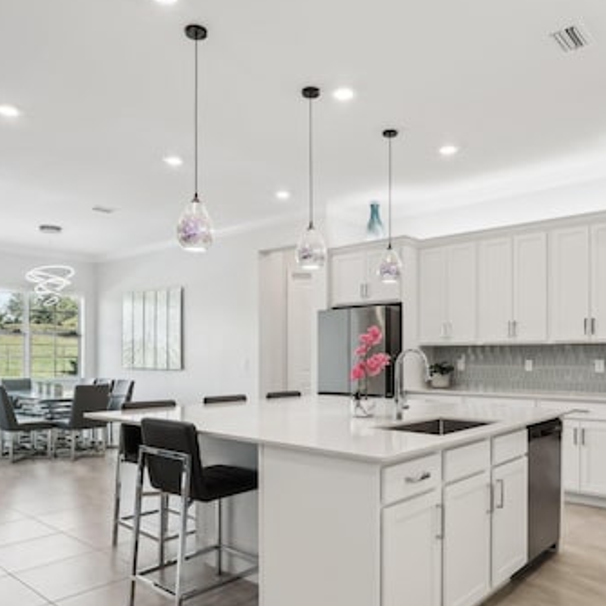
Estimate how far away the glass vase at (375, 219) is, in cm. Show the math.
Opposite edges: (375, 201), (375, 237)
True span ≈ 36.6 cm
Apparent span = 237 − 201 = 36 px
Focal length ≈ 580 px
Distance from the camera = focal length × true span / apparent span = 580 × 36.6 / 36 = 589.7 cm
